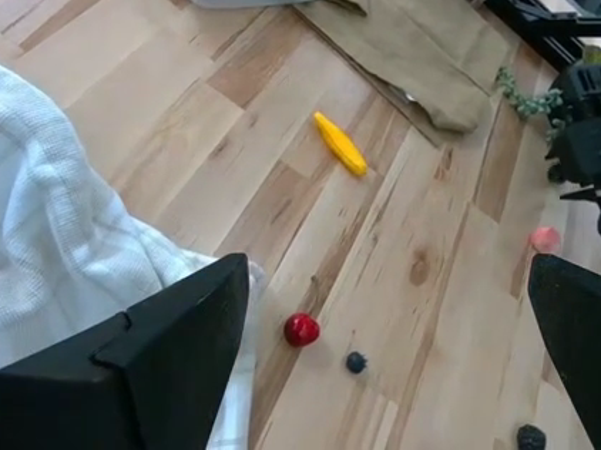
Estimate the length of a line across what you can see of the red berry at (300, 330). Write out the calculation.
Real span ≈ 2.4 cm
Edge pixels: (284, 330), (319, 330)
Apparent span = 319 − 284 = 35 px
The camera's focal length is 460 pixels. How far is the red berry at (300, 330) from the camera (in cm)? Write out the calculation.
Distance = focal length × real span ÷ apparent span = 460 × 2.4 ÷ 35 = 31.5 cm
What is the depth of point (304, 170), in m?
0.382
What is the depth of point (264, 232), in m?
0.345
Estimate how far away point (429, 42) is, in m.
0.521
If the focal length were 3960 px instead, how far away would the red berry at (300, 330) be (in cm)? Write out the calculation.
Distance = focal length × real span ÷ apparent span = 3960 × 2.4 ÷ 35 = 271.5 cm
